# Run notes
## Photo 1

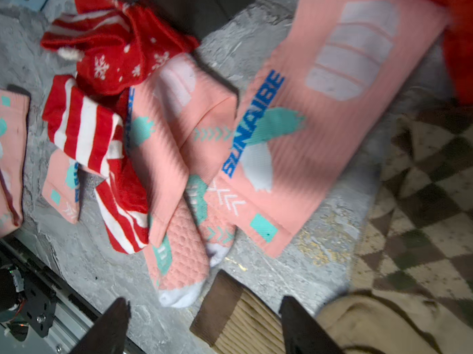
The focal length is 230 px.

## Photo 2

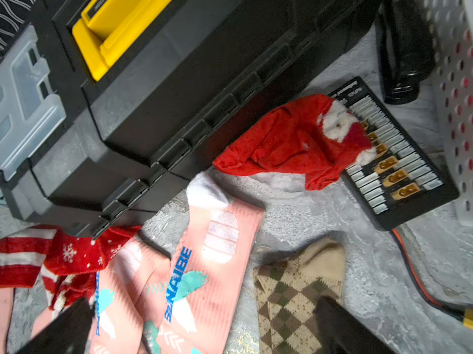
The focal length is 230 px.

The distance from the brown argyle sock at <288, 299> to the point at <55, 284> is 30.6 cm.
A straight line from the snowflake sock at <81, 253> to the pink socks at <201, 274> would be 16.4 cm long.
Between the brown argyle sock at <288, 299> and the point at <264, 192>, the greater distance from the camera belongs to the point at <264, 192>.
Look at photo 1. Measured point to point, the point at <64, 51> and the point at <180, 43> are 10.5 cm apart.
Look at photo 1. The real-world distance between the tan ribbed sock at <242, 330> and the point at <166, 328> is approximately 9.9 cm.
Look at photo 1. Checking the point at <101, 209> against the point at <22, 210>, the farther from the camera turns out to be the point at <22, 210>.
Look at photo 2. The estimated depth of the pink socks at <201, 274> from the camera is 27.5 cm.
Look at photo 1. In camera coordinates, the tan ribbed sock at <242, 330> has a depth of 21.5 cm.
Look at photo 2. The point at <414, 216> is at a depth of 23.2 cm.
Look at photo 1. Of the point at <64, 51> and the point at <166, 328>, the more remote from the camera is the point at <166, 328>.
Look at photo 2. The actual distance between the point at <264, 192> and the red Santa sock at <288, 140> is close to 7.2 cm.
